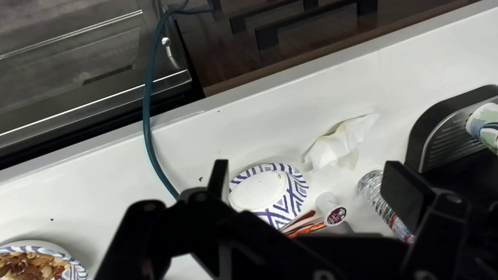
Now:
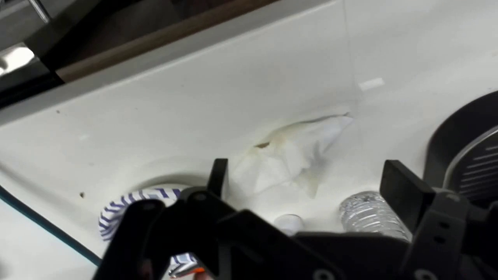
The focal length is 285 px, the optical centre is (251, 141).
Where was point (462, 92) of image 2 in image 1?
[428, 101]
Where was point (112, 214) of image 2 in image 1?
[236, 184]
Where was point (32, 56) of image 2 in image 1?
[190, 78]
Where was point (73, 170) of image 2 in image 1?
[204, 157]
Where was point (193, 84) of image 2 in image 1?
[299, 94]
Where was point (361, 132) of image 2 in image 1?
[378, 126]
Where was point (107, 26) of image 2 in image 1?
[214, 63]
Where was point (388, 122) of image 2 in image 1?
[393, 119]
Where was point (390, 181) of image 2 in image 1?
on the gripper
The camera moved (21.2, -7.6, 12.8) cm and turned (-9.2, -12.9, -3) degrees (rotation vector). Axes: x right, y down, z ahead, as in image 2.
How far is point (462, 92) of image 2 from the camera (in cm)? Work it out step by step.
In image 1: (428, 101)
Lens distortion: small
Corrected for the turn = (428, 101) rotated by (9.2, 12.9, 3) degrees = (547, 53)
Disparity in x = 547 - 462 = 85 px
Pixels from centre = 547 - 251 = 296 px
Depth = (focal length · move right - pixels from centre · move ahead) / disparity = (285 · 21.2 - 296 · 12.8) / 85 = (6042 - 3788.8) / 85 = 2253.2 / 85 = 26.5 cm
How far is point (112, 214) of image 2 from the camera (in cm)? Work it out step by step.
In image 1: (236, 184)
Lens distortion: small
Corrected for the turn = (236, 184) rotated by (9.2, 12.9, 3) degrees = (300, 139)
Disparity in x = 300 - 112 = 188 px
Pixels from centre = 300 - 251 = 49 px
Depth = (focal length · move right - pixels from centre · move ahead) / disparity = (285 · 21.2 - 49 · 12.8) / 188 = (6042 - 627.2) / 188 = 5414.8 / 188 = 28.8 cm
